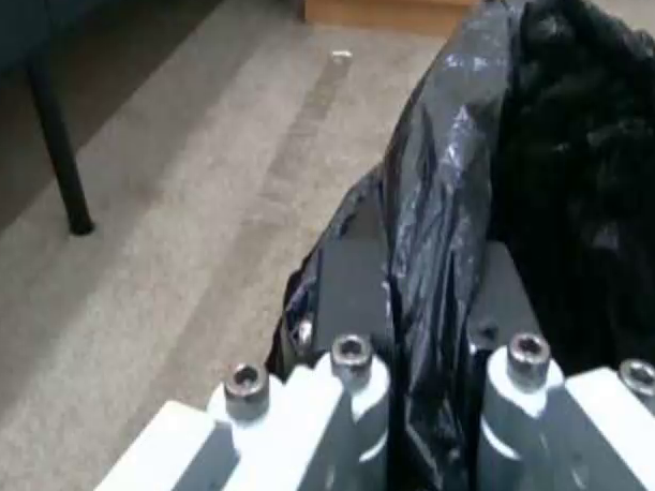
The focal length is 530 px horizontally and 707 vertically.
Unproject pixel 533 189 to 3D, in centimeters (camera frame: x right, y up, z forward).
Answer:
(7.6, 1.6, 18.8)

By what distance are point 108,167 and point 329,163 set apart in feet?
1.048

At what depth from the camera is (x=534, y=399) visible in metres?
0.082

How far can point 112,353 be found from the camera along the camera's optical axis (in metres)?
0.550

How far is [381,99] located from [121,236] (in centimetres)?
45.3

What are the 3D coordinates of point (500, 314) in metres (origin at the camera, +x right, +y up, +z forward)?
(0.032, -0.010, 0.096)

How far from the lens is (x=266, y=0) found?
1231mm

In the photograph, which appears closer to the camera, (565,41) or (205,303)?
(565,41)

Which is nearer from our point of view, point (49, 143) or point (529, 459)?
point (529, 459)

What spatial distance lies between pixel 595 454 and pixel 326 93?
0.872 m

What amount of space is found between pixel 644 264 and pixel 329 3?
99.6 centimetres

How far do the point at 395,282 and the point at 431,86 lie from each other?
1.68 inches

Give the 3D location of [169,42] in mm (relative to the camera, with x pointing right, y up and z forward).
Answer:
(-317, 309, 1072)

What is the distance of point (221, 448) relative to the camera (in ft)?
0.263

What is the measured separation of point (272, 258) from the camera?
639 mm

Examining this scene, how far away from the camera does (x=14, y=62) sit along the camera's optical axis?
520mm

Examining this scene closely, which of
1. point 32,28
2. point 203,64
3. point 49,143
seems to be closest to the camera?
point 32,28

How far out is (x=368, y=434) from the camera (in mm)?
86

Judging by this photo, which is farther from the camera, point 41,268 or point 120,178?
point 120,178

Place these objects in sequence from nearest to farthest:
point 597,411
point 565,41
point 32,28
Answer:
1. point 597,411
2. point 565,41
3. point 32,28

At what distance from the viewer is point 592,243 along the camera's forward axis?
0.205 m

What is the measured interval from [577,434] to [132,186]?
29.09 inches

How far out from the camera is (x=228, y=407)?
0.085 meters
